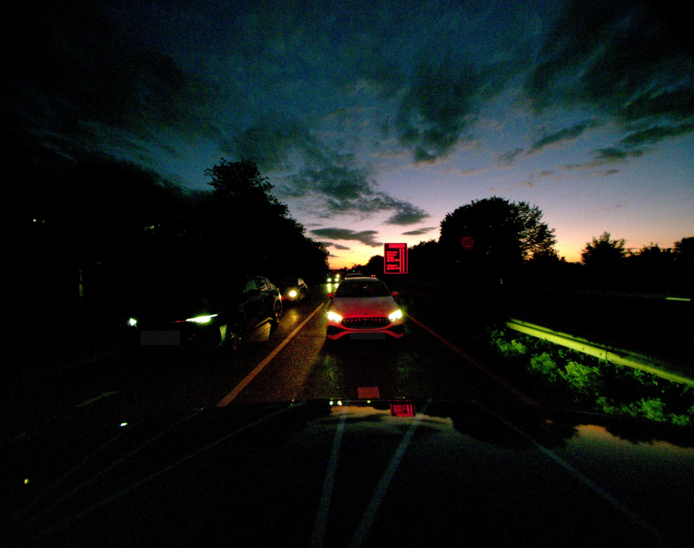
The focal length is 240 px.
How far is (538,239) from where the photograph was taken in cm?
2724

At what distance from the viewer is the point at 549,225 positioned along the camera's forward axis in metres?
29.8

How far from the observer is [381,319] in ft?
16.6

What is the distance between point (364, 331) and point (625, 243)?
1517 inches

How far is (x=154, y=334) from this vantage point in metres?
4.07

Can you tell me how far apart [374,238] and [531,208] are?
20.2 m

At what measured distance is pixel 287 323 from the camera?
863cm

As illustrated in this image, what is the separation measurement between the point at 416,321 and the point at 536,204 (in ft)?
99.0

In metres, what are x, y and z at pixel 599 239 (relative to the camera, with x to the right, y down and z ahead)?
(29.69, -4.44, 28.80)

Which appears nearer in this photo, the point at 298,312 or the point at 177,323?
the point at 177,323

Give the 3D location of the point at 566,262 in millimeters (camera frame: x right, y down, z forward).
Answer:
(53187, -3597, 59537)

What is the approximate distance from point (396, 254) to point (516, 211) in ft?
51.5

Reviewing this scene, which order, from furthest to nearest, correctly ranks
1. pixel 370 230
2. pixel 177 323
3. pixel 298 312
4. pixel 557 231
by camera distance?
pixel 557 231 > pixel 370 230 > pixel 298 312 > pixel 177 323

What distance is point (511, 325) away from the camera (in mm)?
4473

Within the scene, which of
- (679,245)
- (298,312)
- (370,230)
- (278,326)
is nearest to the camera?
(278,326)

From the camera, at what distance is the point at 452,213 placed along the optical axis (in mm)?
37554

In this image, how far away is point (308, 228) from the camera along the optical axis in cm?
6182

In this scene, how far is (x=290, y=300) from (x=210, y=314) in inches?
307

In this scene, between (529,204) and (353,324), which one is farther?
(529,204)

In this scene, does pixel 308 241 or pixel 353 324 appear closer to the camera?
pixel 353 324

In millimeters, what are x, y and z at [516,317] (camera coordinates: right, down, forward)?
(3378, 822, 4903)

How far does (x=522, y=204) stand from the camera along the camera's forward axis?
29.5 meters

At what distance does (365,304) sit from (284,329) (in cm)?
308
